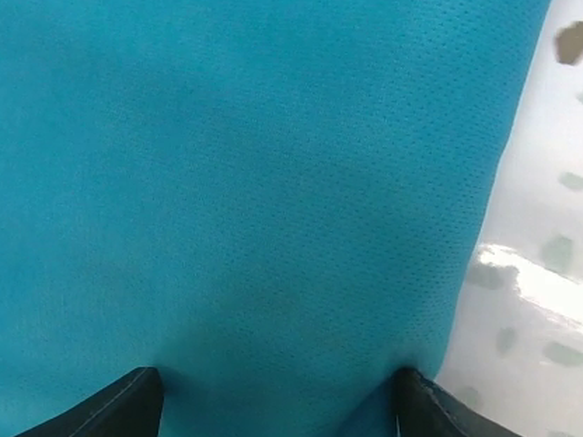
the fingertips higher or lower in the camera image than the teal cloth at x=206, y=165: Lower.
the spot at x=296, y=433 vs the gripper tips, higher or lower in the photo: Lower.
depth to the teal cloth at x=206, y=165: 14.9 cm.
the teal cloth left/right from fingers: Left 1.9 cm.
